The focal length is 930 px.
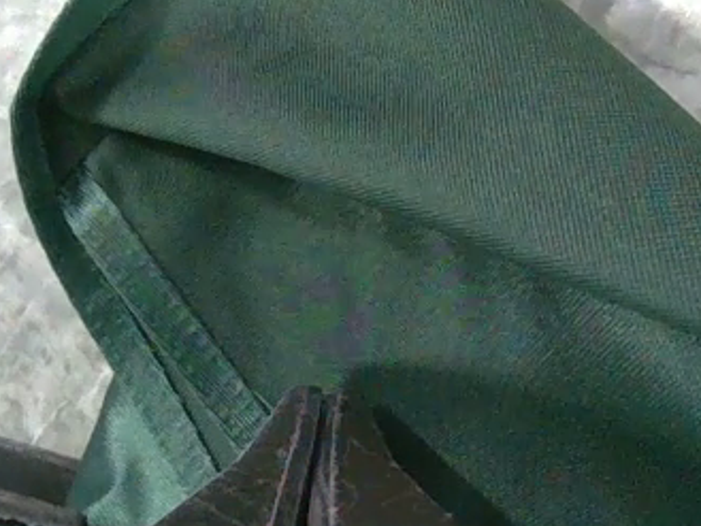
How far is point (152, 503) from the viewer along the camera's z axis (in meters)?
0.172

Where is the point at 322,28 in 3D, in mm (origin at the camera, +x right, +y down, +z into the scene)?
(-4, -34, 136)

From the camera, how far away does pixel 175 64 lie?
15.3cm

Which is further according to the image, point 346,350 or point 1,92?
point 1,92

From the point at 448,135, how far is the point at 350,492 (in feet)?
0.169

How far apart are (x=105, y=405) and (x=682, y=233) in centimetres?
12.1

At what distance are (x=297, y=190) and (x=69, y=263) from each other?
54 mm

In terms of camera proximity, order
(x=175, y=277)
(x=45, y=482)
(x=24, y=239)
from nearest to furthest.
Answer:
(x=175, y=277) → (x=45, y=482) → (x=24, y=239)

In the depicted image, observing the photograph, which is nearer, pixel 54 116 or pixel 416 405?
pixel 416 405

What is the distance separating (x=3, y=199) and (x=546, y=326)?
0.148 metres

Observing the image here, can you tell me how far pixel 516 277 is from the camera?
0.429 feet

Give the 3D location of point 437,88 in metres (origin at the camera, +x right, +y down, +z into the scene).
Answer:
(0.012, -0.023, 0.126)

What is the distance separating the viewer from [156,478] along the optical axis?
6.78 inches

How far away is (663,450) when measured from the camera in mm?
117

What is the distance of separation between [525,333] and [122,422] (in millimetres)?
86

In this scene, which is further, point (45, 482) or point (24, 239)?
point (24, 239)

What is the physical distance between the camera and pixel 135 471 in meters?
0.175

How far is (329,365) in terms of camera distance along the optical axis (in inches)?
5.88

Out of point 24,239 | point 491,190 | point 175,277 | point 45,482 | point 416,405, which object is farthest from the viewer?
point 24,239

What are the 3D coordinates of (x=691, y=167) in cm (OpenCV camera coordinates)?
(4.0, -1.1, 10.9)

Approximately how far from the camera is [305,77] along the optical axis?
0.138m

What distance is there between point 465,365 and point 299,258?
34mm

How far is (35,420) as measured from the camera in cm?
21.7
